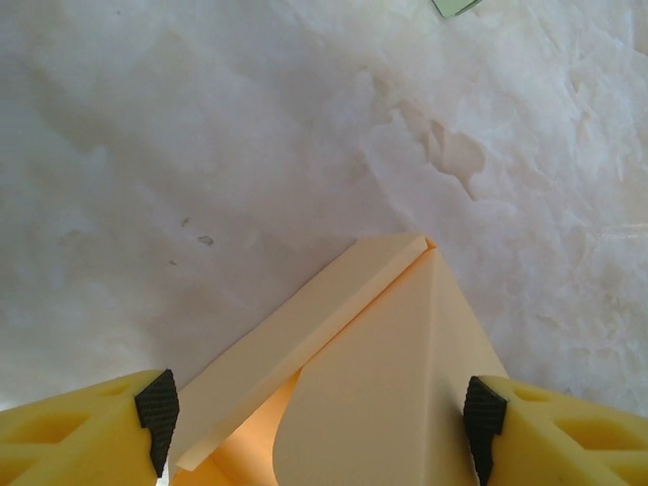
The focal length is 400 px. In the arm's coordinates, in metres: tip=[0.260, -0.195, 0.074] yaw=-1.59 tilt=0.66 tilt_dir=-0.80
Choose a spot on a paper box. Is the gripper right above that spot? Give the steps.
Paper box: at (384, 375)
Where the gripper would land: (280, 363)
Offset right in the image: about 0.015 m
Offset up in the image: about 0.003 m
Image right, in the arm's axes = (cos(yaw), sin(yaw)) = (cos(-1.59), sin(-1.59)) = (-0.019, -1.000)
Image up, in the arm's axes = (-sin(yaw), cos(yaw)) = (1.000, -0.019)
Move = offset right * image right + offset up * image up = 0.015 * (-0.019, -1.000) + 0.003 * (1.000, -0.019) = (0.003, -0.015) m
Target = tip + move = (0.260, -0.195) + (0.003, -0.015) = (0.263, -0.210) m
Distance to move = sqrt(0.003^2 + (-0.015)^2) = 0.015 m
Lined up (within 0.02 m)? 0.015 < 0.02, so yes
